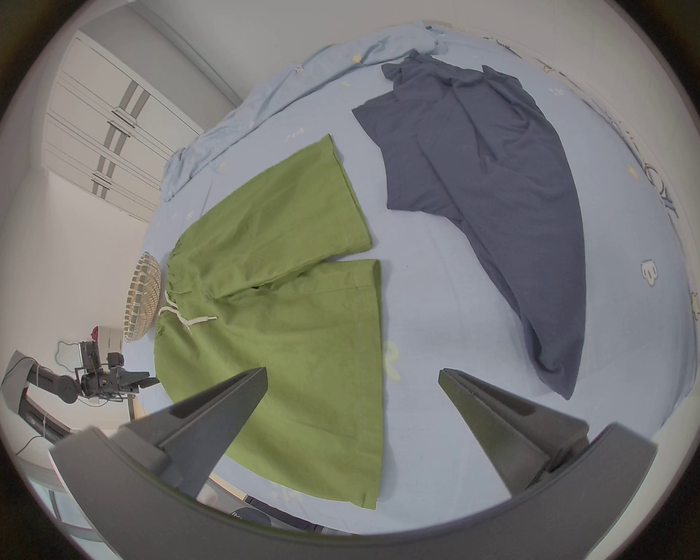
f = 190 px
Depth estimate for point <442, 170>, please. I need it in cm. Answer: approximately 18.4 cm
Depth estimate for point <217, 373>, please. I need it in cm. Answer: approximately 21.2 cm
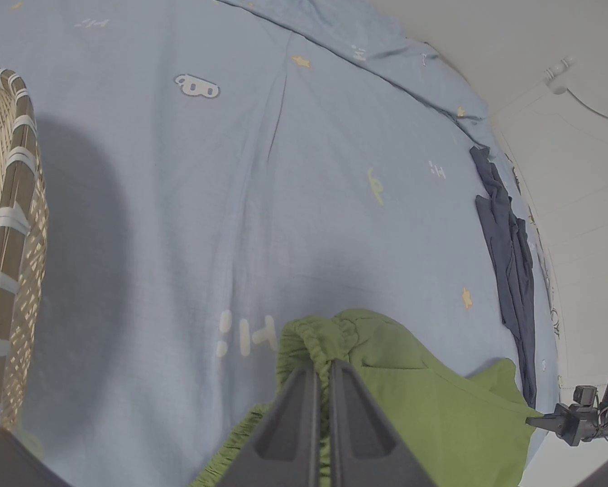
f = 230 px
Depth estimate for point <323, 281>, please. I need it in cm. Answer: approximately 20.6 cm
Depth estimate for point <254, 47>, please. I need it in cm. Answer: approximately 28.0 cm
